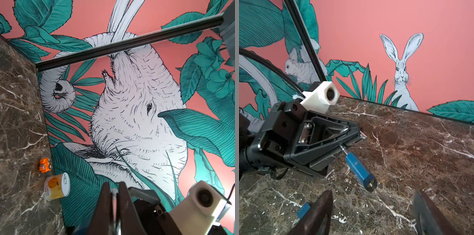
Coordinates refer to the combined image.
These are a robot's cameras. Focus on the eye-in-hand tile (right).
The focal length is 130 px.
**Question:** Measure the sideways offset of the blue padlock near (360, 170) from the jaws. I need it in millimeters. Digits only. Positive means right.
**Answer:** -10

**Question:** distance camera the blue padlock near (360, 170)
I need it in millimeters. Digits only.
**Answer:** 130

